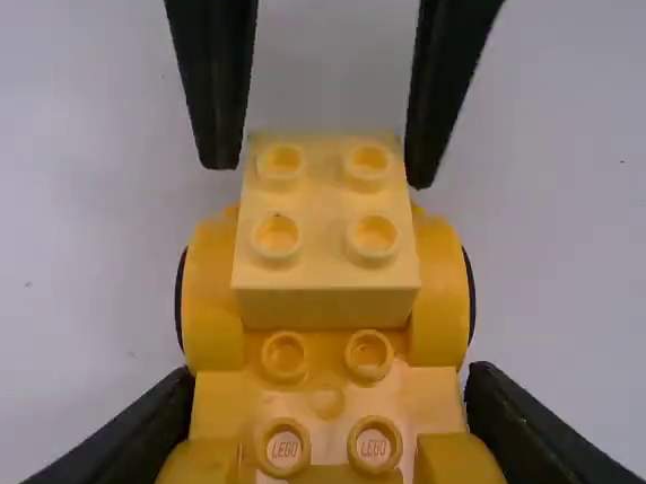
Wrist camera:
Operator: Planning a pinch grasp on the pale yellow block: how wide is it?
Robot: 32 millimetres
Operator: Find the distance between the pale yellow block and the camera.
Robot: 84 millimetres
